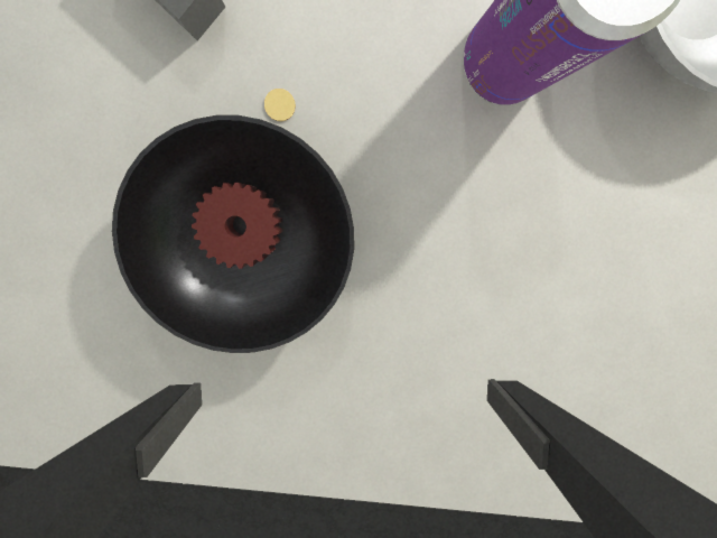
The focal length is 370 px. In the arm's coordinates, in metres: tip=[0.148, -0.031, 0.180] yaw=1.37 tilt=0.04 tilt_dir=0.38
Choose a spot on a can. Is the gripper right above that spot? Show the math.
Can: at (549, 42)
Going straight down, the gripper lands at: (341, 289)
Gap right in the image ≈ 0.104 m
Gap up in the image ≈ 0.136 m
Image right, in the arm's axes = (cos(yaw), sin(yaw)) = (cos(1.37), sin(1.37)) = (0.199, 0.980)
Image up, in the arm's axes = (-sin(yaw), cos(yaw)) = (-0.980, 0.199)
Move = gap right × image right + gap up × image up = 0.104 × (0.199, 0.980) + 0.136 × (-0.980, 0.199) = (-0.113, 0.129) m
Target = tip + move = (0.148, -0.031) + (-0.113, 0.129) = (0.035, 0.098) m
Distance to move = √((-0.113)² + 0.129²) = 0.171 m
Lined up (within 0.02 m)? 0.171 ≥ 0.02, so no
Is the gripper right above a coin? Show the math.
Coin: at (279, 104)
Going straight down, the gripper lands at: (341, 289)
Gap right in the image ≈ -0.044 m
Gap up in the image ≈ 0.128 m
Image right, in the arm's axes = (cos(yaw), sin(yaw)) = (cos(1.37), sin(1.37)) = (0.199, 0.980)
Image up, in the arm's axes = (-sin(yaw), cos(yaw)) = (-0.980, 0.199)
Move = gap right × image right + gap up × image up = -0.044 × (0.199, 0.980) + 0.128 × (-0.980, 0.199) = (-0.134, -0.018) m
Target = tip + move = (0.148, -0.031) + (-0.134, -0.018) = (0.014, -0.049) m
Distance to move = √((-0.134)² + (-0.018)²) = 0.135 m
Lined up (within 0.02 m)? 0.135 ≥ 0.02, so no
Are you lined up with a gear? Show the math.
Gear: at (224, 232)
Going straight down, the gripper lands at: (341, 289)
Gap right in the image ≈ -0.082 m
Gap up in the image ≈ 0.035 m
Image right, in the arm's axes = (cos(yaw), sin(yaw)) = (cos(1.37), sin(1.37)) = (0.199, 0.980)
Image up, in the arm's axes = (-sin(yaw), cos(yaw)) = (-0.980, 0.199)
Move = gap right × image right + gap up × image up = -0.082 × (0.199, 0.980) + 0.035 × (-0.980, 0.199) = (-0.051, -0.073) m
Target = tip + move = (0.148, -0.031) + (-0.051, -0.073) = (0.097, -0.104) m
Distance to move = √((-0.051)² + (-0.073)²) = 0.089 m
Lined up (within 0.02 m)? 0.089 ≥ 0.02, so no
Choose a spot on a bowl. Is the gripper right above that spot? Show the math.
Bowl: at (210, 288)
Going straight down, the gripper lands at: (341, 289)
Gap right in the image ≈ -0.100 m
Gap up in the image ≈ -0.008 m
Image right, in the arm's axes = (cos(yaw), sin(yaw)) = (cos(1.37), sin(1.37)) = (0.199, 0.980)
Image up, in the arm's axes = (-sin(yaw), cos(yaw)) = (-0.980, 0.199)
Move = gap right × image right + gap up × image up = -0.100 × (0.199, 0.980) + (-0.008) × (-0.980, 0.199) = (-0.012, -0.100) m
Target = tip + move = (0.148, -0.031) + (-0.012, -0.100) = (0.136, -0.131) m
Distance to move = √((-0.012)² + (-0.100)²) = 0.101 m
Lined up (within 0.02 m)? 0.101 ≥ 0.02, so no
